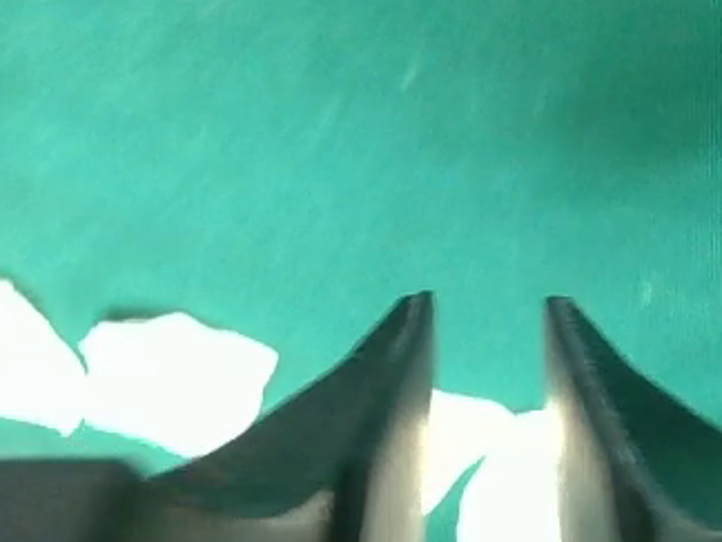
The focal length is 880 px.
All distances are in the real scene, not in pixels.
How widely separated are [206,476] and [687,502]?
40 millimetres

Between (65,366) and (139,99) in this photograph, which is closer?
(139,99)

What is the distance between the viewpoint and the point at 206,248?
20.4 cm

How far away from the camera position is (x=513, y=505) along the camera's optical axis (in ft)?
0.940

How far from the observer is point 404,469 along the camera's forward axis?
10.7cm

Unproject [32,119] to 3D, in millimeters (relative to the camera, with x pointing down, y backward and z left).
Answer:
(-30, -181, 64)

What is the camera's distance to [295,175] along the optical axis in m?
0.175

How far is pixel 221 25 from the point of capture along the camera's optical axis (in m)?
0.148

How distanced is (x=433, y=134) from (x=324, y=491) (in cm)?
9.5

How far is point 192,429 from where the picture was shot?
0.957 ft

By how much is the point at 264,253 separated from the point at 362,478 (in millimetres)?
126

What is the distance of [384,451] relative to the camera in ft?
0.295

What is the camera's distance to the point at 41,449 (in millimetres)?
339

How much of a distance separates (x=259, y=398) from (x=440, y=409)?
54mm

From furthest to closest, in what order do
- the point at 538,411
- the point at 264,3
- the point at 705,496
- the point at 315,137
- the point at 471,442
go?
the point at 471,442
the point at 538,411
the point at 315,137
the point at 264,3
the point at 705,496

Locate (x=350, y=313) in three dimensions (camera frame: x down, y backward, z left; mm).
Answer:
(10, -213, 2)

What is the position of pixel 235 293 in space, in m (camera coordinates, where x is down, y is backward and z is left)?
(0.005, -0.218, 0.029)

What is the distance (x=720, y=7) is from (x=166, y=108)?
10.1 cm

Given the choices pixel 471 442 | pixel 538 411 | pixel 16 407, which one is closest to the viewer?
pixel 538 411

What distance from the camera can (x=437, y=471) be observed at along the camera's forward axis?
0.907 feet

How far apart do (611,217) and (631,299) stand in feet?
0.090

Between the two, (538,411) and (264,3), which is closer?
(264,3)

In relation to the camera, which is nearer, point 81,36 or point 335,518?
point 335,518
